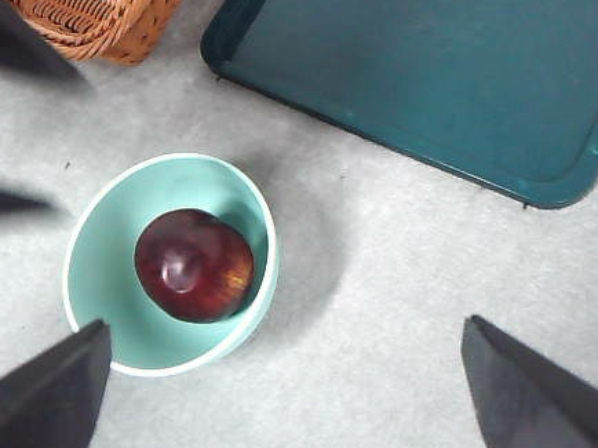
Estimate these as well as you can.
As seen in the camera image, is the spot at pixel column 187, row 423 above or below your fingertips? below
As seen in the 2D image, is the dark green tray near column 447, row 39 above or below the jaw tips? above
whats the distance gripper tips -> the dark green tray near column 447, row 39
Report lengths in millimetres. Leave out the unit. 304
